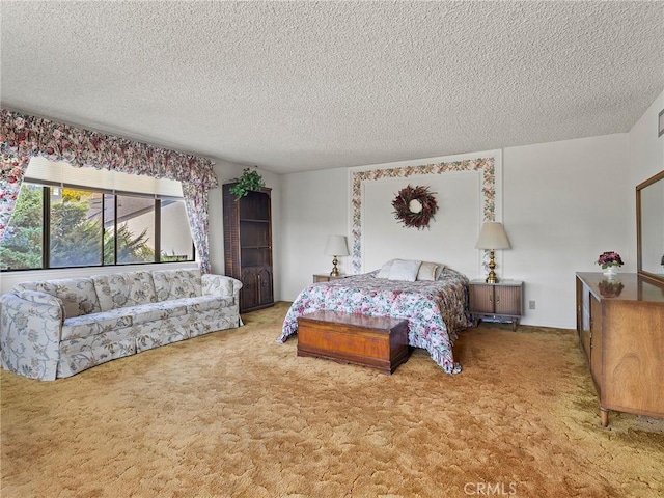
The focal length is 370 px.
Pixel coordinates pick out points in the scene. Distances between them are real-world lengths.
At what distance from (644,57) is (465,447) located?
276 cm

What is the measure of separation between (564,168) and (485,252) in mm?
1400

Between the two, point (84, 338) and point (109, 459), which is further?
point (84, 338)

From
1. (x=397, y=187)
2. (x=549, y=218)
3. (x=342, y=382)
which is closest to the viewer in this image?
(x=342, y=382)

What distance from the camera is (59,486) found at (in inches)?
68.1

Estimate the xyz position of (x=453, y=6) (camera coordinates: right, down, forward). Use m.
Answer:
(0.64, -1.26, 1.93)

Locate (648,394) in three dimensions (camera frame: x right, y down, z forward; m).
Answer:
(1.78, 0.82, 2.07)

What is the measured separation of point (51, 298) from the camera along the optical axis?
10.2ft

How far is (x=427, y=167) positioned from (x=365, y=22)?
3612mm

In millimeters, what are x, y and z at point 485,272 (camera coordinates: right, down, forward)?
(2091, 319, 5047)

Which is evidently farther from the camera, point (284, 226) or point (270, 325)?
point (284, 226)

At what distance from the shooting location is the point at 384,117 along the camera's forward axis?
3.66 meters

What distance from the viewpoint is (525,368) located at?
3.21 m

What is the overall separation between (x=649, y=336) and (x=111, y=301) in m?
4.54

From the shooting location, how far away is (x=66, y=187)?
3.96 m

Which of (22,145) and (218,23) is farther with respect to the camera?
(22,145)

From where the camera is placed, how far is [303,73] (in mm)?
2668

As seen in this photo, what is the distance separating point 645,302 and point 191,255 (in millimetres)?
5014

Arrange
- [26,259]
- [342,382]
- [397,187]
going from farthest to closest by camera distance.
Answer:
[397,187] → [26,259] → [342,382]

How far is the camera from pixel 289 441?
2094mm

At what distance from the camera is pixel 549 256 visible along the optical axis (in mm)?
4707

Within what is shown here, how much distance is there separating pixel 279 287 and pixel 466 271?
335 centimetres

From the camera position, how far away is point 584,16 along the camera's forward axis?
6.62ft
